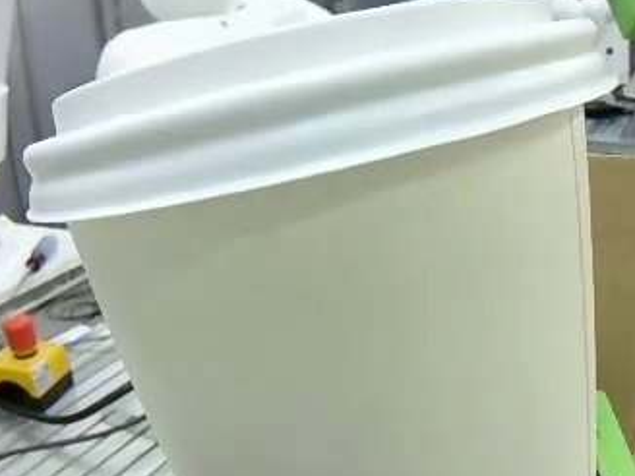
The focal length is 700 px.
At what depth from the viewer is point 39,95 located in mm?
3341

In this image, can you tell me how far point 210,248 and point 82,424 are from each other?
73.1 cm

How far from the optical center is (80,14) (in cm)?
345.4

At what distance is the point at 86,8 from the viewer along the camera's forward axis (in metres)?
3.474

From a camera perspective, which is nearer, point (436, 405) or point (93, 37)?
point (436, 405)

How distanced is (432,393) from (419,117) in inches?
1.22

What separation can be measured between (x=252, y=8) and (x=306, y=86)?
614 millimetres

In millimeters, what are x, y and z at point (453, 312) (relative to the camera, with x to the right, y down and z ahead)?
(15, 8, 75)

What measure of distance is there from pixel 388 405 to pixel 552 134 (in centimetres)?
3.6

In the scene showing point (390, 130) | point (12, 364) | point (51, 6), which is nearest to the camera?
point (390, 130)

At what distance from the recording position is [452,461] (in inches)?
3.19

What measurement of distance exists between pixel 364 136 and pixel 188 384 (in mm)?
37

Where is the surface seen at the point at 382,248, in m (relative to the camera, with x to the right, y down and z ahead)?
(0.006, 0.001, 0.071)

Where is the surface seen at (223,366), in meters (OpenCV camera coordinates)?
(-0.011, 0.014, 0.079)

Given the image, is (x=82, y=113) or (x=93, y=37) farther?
(x=93, y=37)

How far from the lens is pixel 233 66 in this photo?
7.0cm

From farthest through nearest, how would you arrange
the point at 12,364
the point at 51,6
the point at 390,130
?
the point at 51,6, the point at 12,364, the point at 390,130

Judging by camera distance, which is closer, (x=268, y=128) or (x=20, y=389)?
(x=268, y=128)

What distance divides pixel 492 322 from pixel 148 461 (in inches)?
25.75

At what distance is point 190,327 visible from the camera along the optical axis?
7.8 cm

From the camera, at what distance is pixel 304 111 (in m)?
0.068

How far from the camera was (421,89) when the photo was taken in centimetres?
6.8

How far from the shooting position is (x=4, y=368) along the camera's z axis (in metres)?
0.756
